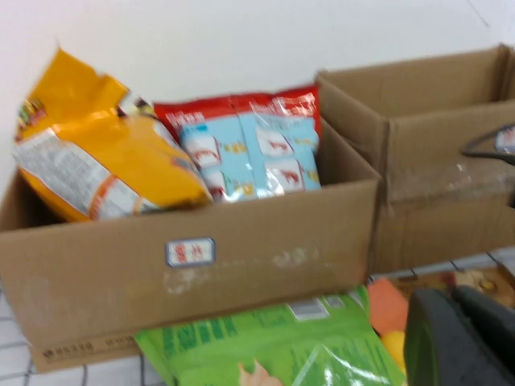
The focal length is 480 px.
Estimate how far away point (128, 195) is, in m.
0.357
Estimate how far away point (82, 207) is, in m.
0.378
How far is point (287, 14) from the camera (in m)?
0.553
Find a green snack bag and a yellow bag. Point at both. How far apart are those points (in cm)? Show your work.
Green snack bag: at (314, 342), depth: about 36.7 cm
Yellow bag: at (97, 164), depth: about 37.8 cm
Gap in the image plane: about 21.4 cm
Depth gap = 37.8 - 36.7 = 1.1 cm
Distance = sqrt(gap in the image plane^2 + depth gap^2) = sqrt(21.4^2 + 1.1^2) = 21.4 cm
